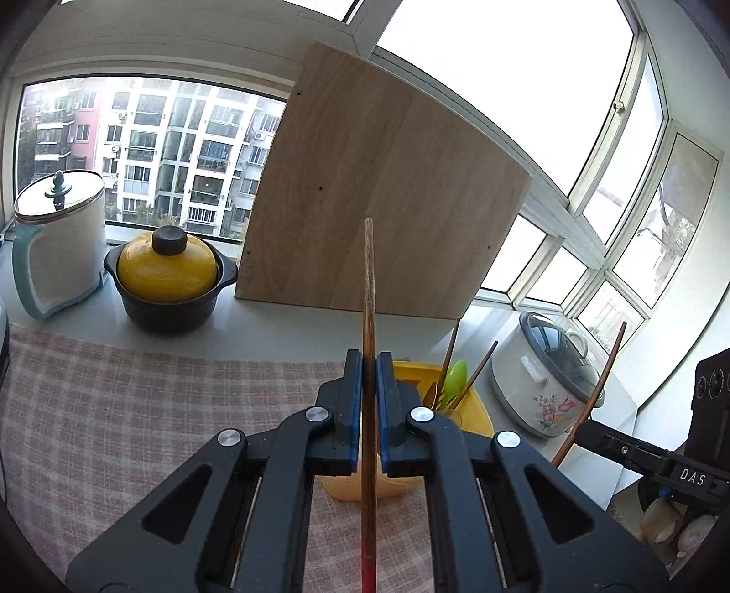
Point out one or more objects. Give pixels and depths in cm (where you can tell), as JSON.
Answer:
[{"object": "white kettle", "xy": [59, 242]}, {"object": "slim wooden chopstick", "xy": [369, 283]}, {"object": "domed yellow lid", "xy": [166, 267], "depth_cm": 27.5}]

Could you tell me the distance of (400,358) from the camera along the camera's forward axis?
0.484 m

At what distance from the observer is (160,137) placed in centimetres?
33.2

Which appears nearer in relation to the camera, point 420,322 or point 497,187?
point 497,187

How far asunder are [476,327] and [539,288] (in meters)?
0.668

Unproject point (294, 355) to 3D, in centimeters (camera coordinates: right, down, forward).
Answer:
(-10.5, 9.9, 39.2)

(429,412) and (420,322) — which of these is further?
(420,322)

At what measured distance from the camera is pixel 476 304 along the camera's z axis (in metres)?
0.845

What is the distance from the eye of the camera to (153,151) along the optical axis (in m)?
0.341

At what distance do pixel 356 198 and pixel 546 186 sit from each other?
648 millimetres

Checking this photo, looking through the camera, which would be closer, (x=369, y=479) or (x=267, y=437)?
(x=267, y=437)

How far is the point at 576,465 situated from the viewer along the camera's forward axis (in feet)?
1.364

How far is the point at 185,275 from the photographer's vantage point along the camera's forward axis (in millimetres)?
292

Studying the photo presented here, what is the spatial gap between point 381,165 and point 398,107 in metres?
0.098

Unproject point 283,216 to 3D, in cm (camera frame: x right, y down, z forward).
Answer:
(-12.1, -10.4, 39.0)

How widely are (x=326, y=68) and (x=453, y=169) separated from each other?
0.280 m

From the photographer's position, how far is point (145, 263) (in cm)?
26.1

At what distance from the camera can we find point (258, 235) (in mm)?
390
